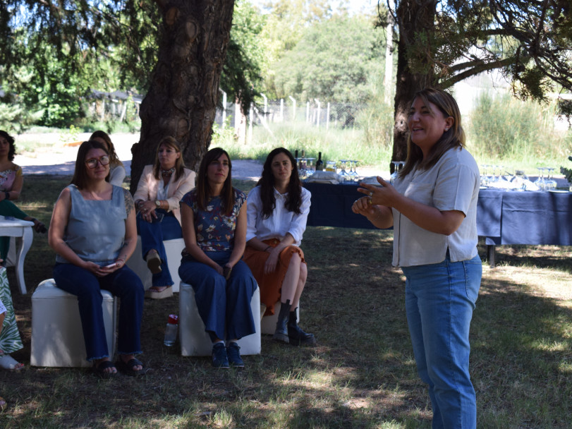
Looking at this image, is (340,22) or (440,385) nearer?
(440,385)

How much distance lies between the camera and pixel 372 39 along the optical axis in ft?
132

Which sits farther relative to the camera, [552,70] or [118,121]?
[118,121]

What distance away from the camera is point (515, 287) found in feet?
20.1

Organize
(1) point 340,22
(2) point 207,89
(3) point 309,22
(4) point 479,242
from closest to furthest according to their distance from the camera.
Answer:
(2) point 207,89
(4) point 479,242
(1) point 340,22
(3) point 309,22

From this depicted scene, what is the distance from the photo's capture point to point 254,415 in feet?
10.7

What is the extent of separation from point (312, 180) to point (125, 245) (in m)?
3.35

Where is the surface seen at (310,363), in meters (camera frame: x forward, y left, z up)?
(4.07, -0.15, -0.92)

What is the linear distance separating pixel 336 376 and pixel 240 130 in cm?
2073

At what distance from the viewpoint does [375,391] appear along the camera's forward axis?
3.63m

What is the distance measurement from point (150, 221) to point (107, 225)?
4.47 ft

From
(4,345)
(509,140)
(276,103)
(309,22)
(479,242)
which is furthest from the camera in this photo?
(309,22)

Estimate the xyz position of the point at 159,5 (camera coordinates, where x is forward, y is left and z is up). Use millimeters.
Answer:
(6292, 1214, 2004)

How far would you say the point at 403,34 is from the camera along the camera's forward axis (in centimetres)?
467

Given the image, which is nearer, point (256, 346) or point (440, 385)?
point (440, 385)

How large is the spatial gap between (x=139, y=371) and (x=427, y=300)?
6.85 ft

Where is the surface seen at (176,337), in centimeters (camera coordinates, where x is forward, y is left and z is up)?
(444, 74, -83)

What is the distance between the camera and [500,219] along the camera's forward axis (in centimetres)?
665

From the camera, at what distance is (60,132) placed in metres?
26.0

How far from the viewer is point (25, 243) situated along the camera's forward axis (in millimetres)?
5267

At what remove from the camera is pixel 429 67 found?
398 centimetres

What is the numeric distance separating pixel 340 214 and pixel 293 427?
4.11 meters

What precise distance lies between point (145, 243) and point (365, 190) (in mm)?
3294
